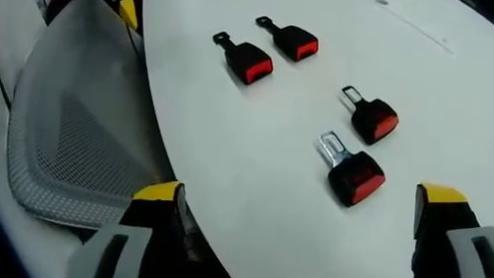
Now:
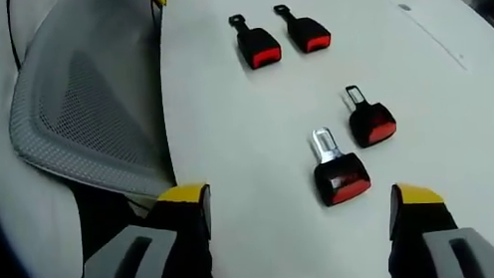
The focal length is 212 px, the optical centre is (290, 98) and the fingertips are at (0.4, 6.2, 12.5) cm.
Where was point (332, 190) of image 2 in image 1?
[350, 190]
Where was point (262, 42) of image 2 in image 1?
[252, 56]
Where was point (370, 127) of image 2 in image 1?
[373, 123]
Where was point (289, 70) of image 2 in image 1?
[282, 80]
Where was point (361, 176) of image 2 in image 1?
[374, 172]
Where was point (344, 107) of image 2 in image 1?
[343, 108]
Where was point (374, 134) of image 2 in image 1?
[379, 129]
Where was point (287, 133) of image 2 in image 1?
[293, 142]
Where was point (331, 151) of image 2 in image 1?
[340, 154]
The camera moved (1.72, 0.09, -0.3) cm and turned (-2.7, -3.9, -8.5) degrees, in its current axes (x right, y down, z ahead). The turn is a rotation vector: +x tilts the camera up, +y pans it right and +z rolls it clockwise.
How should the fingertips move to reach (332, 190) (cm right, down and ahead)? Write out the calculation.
Match in image 1: (350, 190)
Lens distortion: large, but it mostly cancels out here
Corrected for the turn = (350, 190) rotated by (2.7, 3.9, 8.5) degrees = (351, 189)
Parallax in x = 351 - 332 = 19 px
Pixels from centre = 351 - 290 = 61 px
Depth = (focal length * move right - pixels from centre * move ahead) / parallax = (212 * 1.72 - 61 * (-0.3)) / 19 = (364.64 - (-18.3)) / 19 = 382.94 / 19 = 20.2 cm
Right of the camera ≈ 4.4 cm
Down from the camera ≈ 9.5 cm
Offset = (right, down, depth) - fingertips = (4.4, 9.5, 20.2) - (0.4, 6.2, 12.5) = (4.0, 3.3, 7.7) cm
Is that point where the fingertips would close? no
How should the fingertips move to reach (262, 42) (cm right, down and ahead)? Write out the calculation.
Match in image 1: (252, 56)
Lens distortion: small
Corrected for the turn = (252, 56) rotated by (2.7, 3.9, 8.5) degrees = (274, 42)
Parallax in x = 274 - 262 = 12 px
Pixels from centre = 274 - 290 = -16 px
Depth = (focal length * move right - pixels from centre * move ahead) / parallax = (212 * 1.72 - (-16) * (-0.3)) / 12 = (364.64 - 4.8) / 12 = 359.84 / 12 = 30.0 cm
Right of the camera ≈ -4.1 cm
Down from the camera ≈ -8.2 cm
Offset = (right, down, depth) - fingertips = (-4.1, -8.2, 30.0) - (0.4, 6.2, 12.5) = (-4.5, -14.4, 17.5) cm
Is that point where the fingertips would close? no
